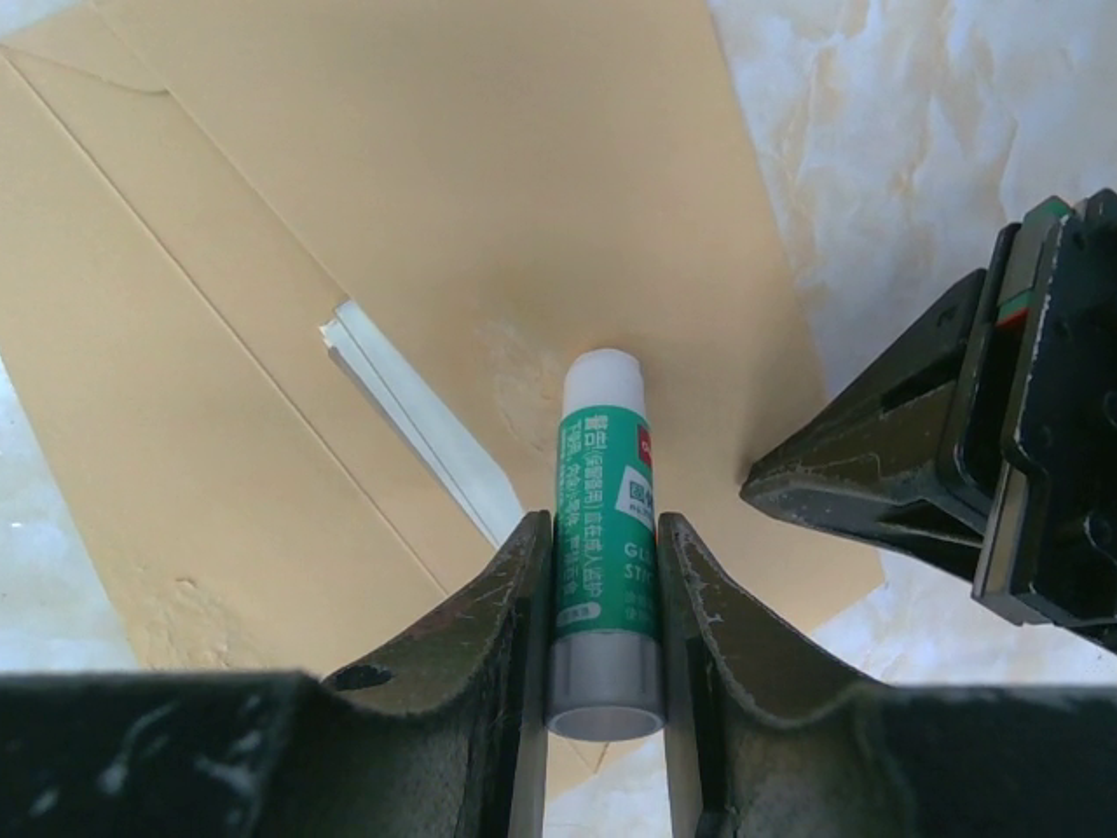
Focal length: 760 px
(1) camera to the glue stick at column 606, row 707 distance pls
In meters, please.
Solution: The depth is 0.110 meters.
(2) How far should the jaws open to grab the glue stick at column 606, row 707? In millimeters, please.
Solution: Close to 17 millimeters.
